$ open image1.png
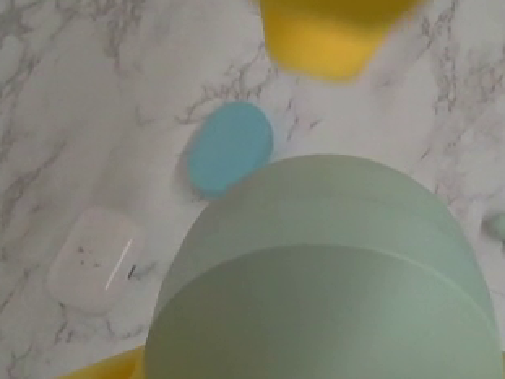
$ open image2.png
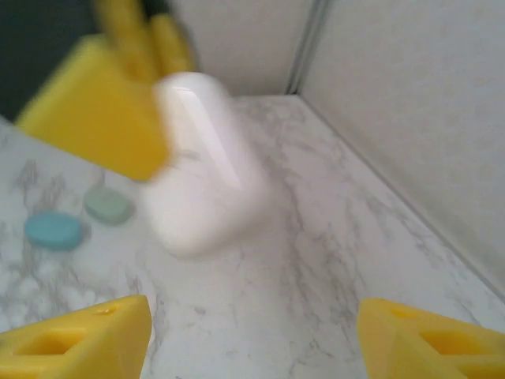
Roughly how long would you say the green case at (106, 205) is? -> 0.064 m
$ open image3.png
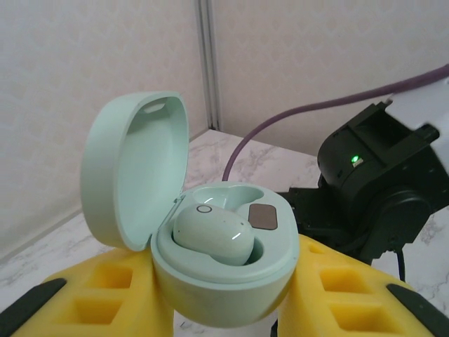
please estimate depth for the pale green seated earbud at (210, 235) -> 0.073 m
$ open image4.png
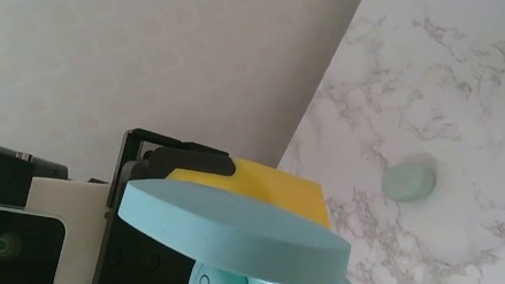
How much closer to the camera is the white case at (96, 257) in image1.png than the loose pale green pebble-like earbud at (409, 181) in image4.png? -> 0.152 m
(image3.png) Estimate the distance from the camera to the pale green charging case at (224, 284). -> 0.063 m
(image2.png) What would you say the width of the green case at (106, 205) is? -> 0.044 m
